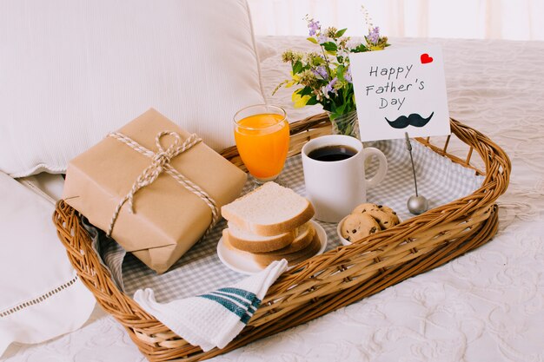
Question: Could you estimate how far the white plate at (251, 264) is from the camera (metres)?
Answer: 1.197 m

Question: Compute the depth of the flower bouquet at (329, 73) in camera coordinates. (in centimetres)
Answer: 135.0 cm

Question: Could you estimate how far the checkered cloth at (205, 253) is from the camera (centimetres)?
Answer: 126.2 cm

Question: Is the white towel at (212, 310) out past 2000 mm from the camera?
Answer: No

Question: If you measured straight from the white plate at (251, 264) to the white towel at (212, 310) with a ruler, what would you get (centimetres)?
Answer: 14.0 cm

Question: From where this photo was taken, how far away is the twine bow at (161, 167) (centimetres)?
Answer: 125.0 cm

